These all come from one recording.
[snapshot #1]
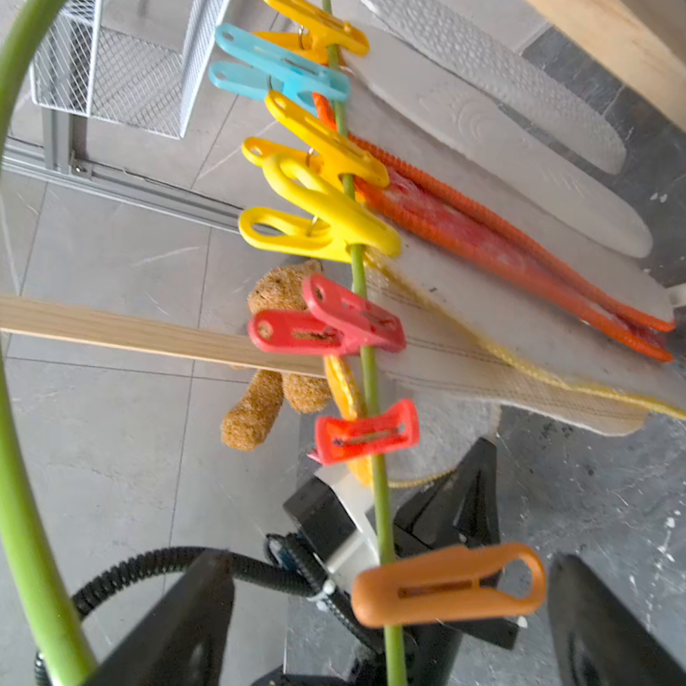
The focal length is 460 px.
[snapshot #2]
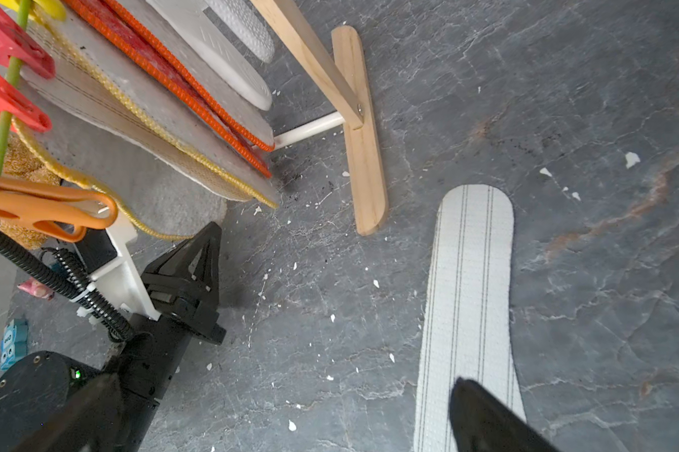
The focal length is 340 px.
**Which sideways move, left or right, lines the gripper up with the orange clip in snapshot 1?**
right

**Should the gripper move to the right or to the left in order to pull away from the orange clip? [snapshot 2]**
right

